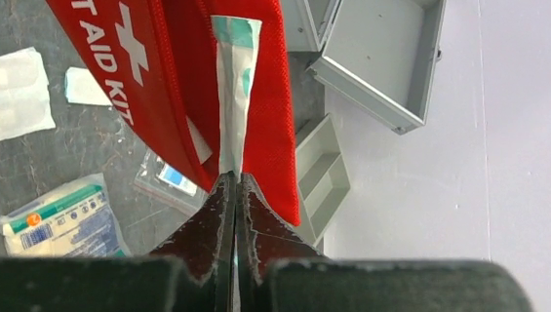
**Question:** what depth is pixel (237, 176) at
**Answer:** Around 13.6 cm.

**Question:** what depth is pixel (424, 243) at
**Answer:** Around 65.3 cm.

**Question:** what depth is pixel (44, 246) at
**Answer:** Around 31.2 cm.

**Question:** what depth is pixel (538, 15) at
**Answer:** Around 59.0 cm.

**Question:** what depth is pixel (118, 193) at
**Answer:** Around 38.4 cm.

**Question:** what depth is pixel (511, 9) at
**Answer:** Around 60.9 cm.

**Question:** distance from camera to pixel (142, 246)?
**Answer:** Around 40.6 cm.

